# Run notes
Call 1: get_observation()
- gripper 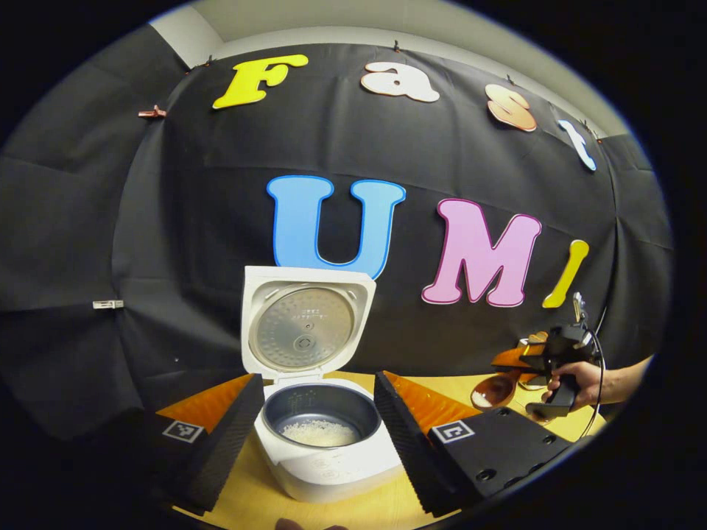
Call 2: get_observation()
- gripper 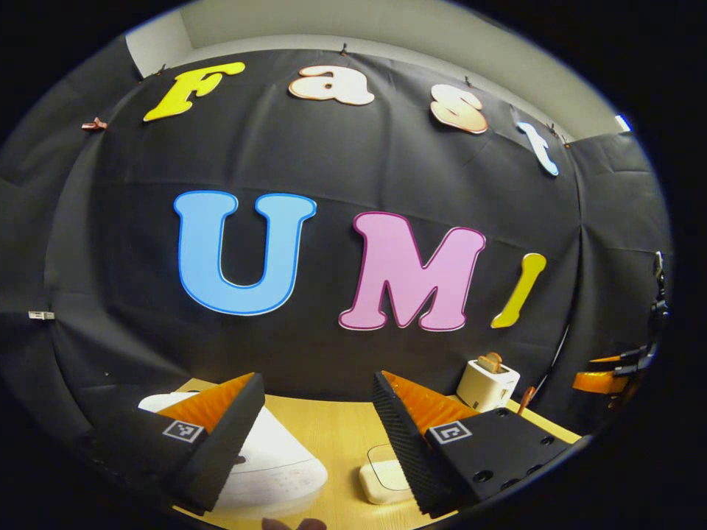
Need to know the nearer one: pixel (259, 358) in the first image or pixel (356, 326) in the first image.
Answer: pixel (259, 358) in the first image
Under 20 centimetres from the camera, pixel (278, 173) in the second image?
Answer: no
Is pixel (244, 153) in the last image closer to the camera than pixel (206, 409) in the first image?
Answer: no
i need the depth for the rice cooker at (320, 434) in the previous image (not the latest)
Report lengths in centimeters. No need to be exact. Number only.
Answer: 35
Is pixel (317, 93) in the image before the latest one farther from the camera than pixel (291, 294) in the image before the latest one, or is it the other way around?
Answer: pixel (317, 93) in the image before the latest one
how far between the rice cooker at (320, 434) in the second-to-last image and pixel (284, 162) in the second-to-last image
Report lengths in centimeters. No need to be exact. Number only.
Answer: 71
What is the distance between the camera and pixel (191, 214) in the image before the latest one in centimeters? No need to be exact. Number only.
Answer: 53
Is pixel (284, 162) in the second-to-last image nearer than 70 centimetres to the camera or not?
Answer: yes
